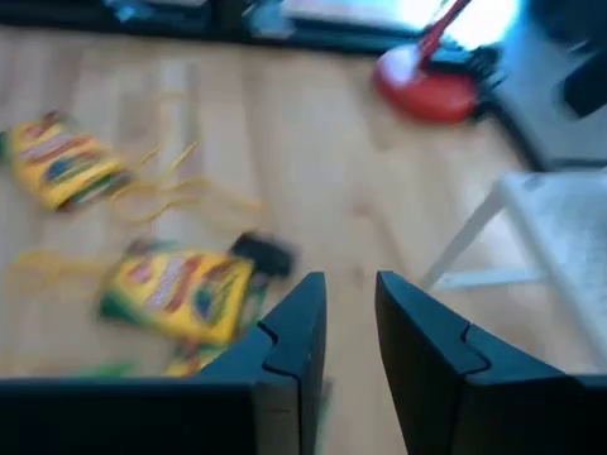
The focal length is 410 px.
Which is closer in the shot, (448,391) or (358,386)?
(448,391)

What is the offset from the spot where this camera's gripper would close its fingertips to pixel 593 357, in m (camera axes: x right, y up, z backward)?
(0.139, -0.051, -0.101)

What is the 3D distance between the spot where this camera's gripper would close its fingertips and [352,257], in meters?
0.274

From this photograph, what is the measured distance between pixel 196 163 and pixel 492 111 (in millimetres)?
422

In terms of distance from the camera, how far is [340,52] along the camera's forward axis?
23.58 inches

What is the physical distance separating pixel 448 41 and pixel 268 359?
0.631 m

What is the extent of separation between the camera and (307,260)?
37.0cm

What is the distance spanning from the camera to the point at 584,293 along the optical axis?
228 mm

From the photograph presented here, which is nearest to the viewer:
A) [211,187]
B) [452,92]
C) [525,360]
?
[525,360]

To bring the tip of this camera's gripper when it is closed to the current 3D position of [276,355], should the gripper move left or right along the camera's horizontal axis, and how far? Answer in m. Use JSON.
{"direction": "left", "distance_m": 0.019}

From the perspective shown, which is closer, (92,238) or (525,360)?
(525,360)

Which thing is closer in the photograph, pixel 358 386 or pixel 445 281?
pixel 358 386

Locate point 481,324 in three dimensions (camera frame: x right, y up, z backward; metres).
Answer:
(0.160, -0.087, -0.362)

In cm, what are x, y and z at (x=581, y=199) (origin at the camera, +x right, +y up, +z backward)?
(19.5, 2.0, -27.9)

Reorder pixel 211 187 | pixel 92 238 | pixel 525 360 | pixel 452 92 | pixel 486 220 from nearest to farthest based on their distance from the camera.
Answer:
pixel 525 360 → pixel 486 220 → pixel 92 238 → pixel 211 187 → pixel 452 92

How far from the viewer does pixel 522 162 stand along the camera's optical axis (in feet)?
1.710

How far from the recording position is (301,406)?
0.057 m

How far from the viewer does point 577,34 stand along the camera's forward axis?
0.275 m

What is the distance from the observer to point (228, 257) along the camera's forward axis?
347 mm

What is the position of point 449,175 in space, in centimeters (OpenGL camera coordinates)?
(17.3, 6.2, -47.9)

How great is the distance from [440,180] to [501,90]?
0.219 meters

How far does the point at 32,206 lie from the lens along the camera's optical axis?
13.93 inches

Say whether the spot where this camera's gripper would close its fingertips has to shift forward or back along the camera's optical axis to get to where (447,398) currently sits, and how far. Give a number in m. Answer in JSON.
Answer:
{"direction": "back", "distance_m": 0.044}

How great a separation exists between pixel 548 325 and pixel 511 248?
0.087 m

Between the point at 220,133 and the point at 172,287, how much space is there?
0.198 metres

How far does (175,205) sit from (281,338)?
1.097 ft

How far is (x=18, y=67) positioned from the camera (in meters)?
0.456
